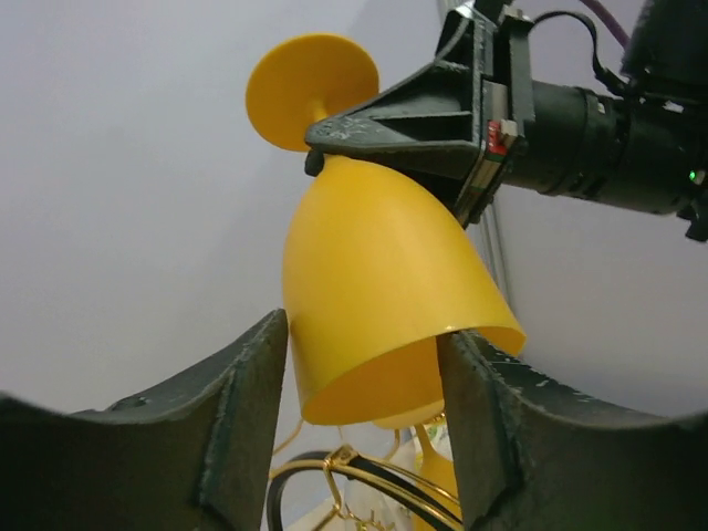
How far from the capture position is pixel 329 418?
6.28 inches

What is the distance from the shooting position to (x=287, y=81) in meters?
0.225

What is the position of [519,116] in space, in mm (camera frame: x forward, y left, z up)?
(196, -73, 68)

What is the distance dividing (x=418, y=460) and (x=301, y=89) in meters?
0.332

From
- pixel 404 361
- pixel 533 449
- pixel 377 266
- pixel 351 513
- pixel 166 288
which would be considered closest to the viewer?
pixel 533 449

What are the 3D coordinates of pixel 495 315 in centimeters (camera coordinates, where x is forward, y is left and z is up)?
(13.5, -4.2, -1.6)

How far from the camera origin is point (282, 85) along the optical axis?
226 mm

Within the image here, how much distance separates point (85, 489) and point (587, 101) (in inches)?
9.94

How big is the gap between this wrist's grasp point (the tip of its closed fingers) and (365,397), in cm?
3.8

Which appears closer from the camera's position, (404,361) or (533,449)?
(533,449)

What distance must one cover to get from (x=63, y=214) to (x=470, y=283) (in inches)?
20.46

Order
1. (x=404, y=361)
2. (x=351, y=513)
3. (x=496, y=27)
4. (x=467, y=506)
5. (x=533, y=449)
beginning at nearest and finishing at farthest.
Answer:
1. (x=533, y=449)
2. (x=467, y=506)
3. (x=404, y=361)
4. (x=496, y=27)
5. (x=351, y=513)

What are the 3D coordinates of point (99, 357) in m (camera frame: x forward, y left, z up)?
(0.519, 0.316, -0.111)

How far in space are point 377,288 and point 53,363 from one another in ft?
1.698

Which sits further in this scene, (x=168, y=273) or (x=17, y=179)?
(x=168, y=273)

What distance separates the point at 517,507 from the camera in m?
0.073

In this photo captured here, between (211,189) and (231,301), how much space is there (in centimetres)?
15.7

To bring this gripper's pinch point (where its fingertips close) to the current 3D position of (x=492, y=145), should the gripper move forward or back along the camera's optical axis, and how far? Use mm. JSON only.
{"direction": "forward", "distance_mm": 45}

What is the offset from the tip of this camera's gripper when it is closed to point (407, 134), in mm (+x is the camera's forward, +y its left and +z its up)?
(59, -22, 83)

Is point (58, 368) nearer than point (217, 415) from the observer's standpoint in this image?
No

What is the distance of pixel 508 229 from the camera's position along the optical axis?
2.810 feet

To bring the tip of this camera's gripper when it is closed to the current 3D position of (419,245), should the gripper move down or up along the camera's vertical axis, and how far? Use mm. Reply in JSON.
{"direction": "up", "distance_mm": 26}

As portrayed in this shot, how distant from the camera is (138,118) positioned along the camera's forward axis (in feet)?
1.746

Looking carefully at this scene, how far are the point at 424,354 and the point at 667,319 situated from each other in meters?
0.676

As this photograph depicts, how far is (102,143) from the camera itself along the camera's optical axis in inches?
20.11

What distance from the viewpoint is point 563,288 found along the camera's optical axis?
79.8 cm

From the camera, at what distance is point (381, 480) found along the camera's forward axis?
26.2cm
